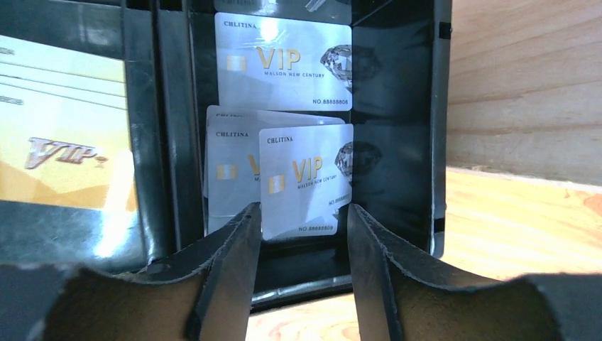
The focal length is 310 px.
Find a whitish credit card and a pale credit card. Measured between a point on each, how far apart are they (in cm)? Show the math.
Whitish credit card: at (282, 56), depth ≈ 18.1 cm
Pale credit card: at (306, 153), depth ≈ 18.8 cm
Offset in the image plane ≈ 5.8 cm
Depth offset = 18.8 − 18.1 = 0.7 cm
Straight-line distance = √(offset in the image plane² + depth offset²) = √(5.8² + 0.7²) = 5.8 cm
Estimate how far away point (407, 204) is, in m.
0.161
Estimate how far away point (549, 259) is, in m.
0.300
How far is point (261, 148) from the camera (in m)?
0.177
